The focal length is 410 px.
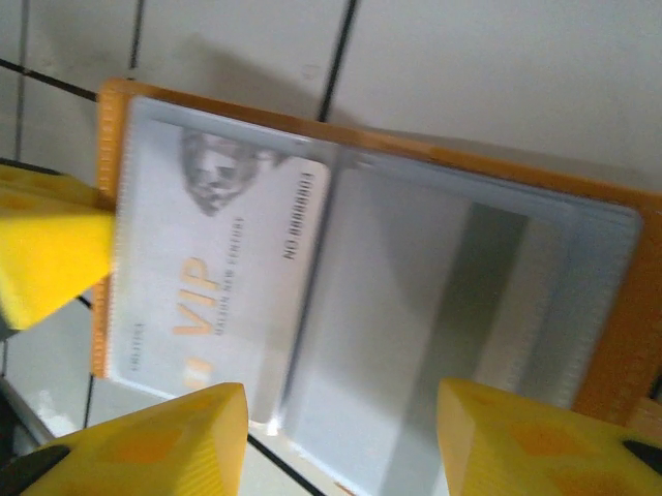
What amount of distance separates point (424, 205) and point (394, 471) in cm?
7.2

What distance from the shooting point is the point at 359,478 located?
11.4 centimetres

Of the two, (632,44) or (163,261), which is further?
(163,261)

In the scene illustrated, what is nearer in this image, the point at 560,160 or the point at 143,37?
the point at 560,160

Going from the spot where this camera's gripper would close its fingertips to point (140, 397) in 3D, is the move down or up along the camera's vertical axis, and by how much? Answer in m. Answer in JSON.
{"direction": "down", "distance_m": 0.033}

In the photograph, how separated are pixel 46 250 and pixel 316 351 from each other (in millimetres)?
80

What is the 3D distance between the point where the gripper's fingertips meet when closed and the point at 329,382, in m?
0.02

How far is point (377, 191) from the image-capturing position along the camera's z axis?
102 mm

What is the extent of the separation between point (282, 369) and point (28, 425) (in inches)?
9.43

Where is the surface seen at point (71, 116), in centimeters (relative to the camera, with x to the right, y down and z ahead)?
(-12.6, -6.6, 19.7)

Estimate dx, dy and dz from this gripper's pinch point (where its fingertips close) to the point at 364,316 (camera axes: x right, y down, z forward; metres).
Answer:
(0.007, -0.017, 0.015)

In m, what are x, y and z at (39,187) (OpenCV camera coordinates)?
(-0.094, -0.021, 0.130)

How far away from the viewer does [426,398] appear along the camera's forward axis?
10.3 centimetres

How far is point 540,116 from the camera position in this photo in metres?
0.09

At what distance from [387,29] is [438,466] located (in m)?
0.12

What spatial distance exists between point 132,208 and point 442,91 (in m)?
0.09

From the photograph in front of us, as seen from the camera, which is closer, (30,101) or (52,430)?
(30,101)

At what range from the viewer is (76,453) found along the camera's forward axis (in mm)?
62

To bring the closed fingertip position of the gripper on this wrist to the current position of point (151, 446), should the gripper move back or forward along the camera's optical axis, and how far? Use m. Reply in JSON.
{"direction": "back", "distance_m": 0.028}

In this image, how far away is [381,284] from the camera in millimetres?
104

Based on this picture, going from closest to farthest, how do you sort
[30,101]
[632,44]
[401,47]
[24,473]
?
[24,473], [632,44], [401,47], [30,101]

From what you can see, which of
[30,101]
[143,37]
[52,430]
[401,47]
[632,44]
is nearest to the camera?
[632,44]

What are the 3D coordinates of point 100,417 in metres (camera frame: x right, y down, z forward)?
(-0.119, 0.086, 0.209)

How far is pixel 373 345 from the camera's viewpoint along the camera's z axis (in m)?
0.11

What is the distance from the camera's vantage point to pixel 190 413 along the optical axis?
7.4cm

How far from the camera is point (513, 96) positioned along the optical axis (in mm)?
94

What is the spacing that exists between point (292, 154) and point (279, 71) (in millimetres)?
38
